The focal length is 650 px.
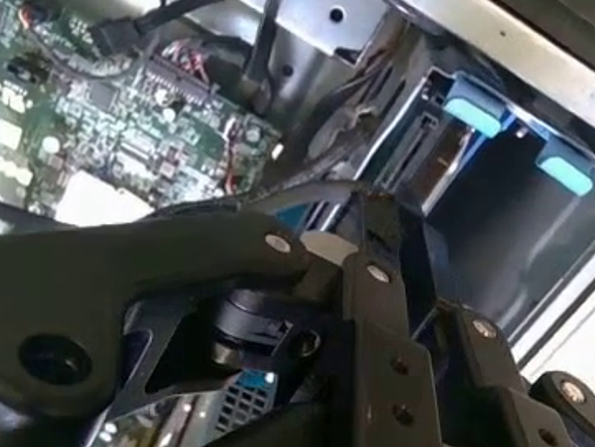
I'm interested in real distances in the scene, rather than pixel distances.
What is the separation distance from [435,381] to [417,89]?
0.297 ft

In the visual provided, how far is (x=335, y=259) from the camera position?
122 mm

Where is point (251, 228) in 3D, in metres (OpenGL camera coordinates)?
(-0.007, -0.001, -0.111)

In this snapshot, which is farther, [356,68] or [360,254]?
[356,68]

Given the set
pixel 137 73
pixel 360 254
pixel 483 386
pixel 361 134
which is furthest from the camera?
pixel 137 73

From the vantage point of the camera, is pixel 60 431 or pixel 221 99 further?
pixel 221 99

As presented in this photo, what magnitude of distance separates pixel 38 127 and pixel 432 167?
23.0cm

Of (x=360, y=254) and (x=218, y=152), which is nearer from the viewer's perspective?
(x=360, y=254)

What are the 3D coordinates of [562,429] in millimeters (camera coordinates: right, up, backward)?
(39, -30, -91)

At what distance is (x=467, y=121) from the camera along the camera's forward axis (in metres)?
0.177

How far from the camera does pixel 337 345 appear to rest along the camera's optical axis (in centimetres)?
9.6

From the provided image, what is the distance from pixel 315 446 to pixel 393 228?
0.223 ft

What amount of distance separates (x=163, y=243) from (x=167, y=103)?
245 millimetres

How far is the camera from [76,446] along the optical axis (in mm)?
69

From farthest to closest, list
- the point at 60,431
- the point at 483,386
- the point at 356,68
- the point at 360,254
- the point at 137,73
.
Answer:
the point at 137,73
the point at 356,68
the point at 360,254
the point at 483,386
the point at 60,431

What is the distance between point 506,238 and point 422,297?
12.3cm

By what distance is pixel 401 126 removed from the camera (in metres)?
0.188

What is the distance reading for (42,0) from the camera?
1.034ft

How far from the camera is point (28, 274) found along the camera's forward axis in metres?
0.079

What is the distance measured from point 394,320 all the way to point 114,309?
4.8 centimetres

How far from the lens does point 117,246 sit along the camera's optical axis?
0.300ft

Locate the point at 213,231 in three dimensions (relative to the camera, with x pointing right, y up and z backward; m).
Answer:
(-0.013, -0.001, -0.105)

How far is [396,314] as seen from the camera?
110 millimetres
